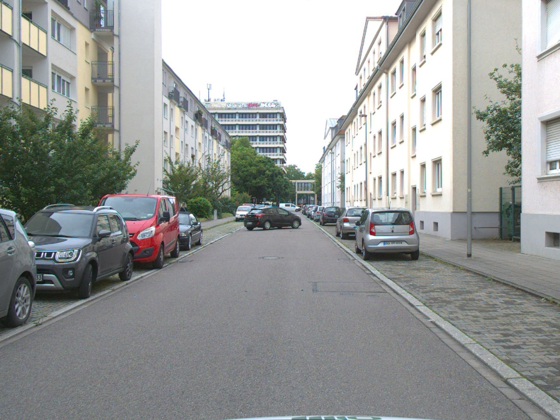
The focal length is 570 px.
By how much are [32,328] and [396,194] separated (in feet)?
93.7

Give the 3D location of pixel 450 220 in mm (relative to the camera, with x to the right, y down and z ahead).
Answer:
(6848, 393, 22328)

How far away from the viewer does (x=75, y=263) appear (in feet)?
33.0

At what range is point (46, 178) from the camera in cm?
2202

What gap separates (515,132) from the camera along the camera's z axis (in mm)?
18613

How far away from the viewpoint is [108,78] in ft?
133

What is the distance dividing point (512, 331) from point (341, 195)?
67.8 m

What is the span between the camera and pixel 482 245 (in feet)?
61.4

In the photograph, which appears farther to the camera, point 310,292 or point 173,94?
point 173,94

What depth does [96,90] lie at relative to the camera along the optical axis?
37986 millimetres

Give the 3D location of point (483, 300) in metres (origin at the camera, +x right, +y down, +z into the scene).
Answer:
(3.32, 1.40, 9.11)

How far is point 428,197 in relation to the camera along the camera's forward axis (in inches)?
1033

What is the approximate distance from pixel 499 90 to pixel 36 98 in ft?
73.2

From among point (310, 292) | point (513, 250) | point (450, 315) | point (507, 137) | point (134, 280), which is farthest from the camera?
point (507, 137)

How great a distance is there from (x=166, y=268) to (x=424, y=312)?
871 centimetres

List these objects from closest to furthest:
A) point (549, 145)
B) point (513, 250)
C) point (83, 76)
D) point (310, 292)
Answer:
point (310, 292) < point (549, 145) < point (513, 250) < point (83, 76)

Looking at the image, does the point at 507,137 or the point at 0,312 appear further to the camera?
the point at 507,137

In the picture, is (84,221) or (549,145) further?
(549,145)

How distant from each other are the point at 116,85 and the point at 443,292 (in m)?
31.4

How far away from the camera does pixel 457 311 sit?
8.19 m

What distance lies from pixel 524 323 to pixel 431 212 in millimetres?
18546

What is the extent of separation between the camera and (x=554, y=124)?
14.3 m

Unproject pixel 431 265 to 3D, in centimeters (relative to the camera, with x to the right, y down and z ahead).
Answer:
(397, 138, 1462)
